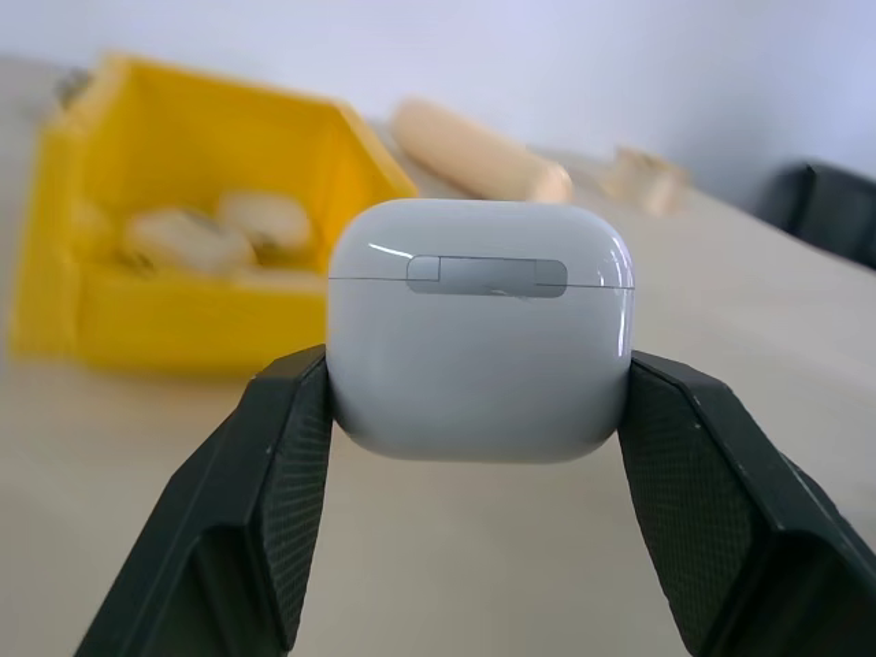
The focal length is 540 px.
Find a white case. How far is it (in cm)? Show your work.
Pixel: (482, 314)
Edges: (329, 327), (630, 334)
Apparent span = sqrt((630 - 329)^2 + (334 - 327)^2) = 301 px
Physical span: about 4.9 cm
Depth = focal length * physical span / apparent span = 540 * 4.9 / 301 = 8.8 cm
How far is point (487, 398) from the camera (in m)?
0.086
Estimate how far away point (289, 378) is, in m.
0.083
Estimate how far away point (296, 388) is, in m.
0.080
